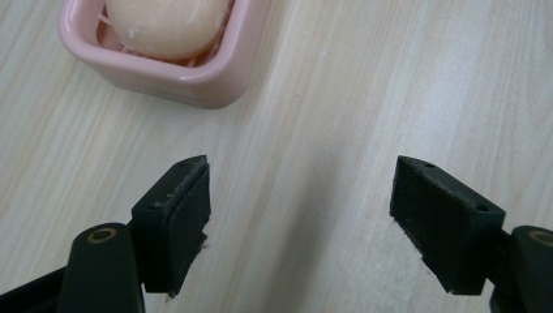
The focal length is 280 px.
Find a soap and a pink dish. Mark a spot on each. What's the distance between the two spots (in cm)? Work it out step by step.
Soap: pixel (167, 29), depth ≈ 11.9 cm
Pink dish: pixel (204, 81), depth ≈ 12.3 cm
Difference across the image ≈ 2.6 cm
Depth difference = 12.3 − 11.9 = 0.4 cm
Straight-line distance = √(difference across the image² + depth difference²) = √(2.6² + 0.4²) = 2.6 cm
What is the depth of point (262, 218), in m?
0.146
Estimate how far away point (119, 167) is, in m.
0.151
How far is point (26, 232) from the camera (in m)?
0.149
